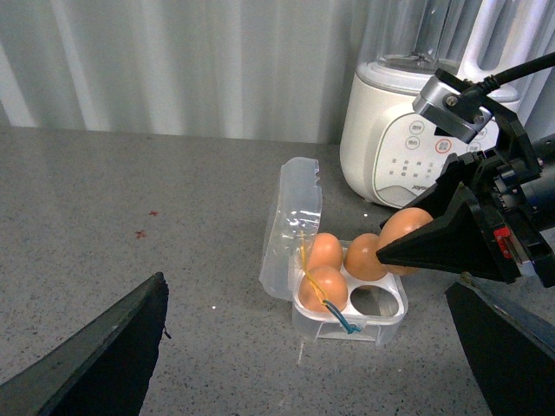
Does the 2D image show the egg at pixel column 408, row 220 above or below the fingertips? above
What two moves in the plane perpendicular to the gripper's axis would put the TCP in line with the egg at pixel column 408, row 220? right 3.6 inches, down 2.6 inches
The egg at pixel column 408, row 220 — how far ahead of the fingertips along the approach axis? about 5.7 inches
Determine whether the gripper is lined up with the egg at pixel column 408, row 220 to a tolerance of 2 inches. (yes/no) no
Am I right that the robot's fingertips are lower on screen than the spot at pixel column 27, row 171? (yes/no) yes
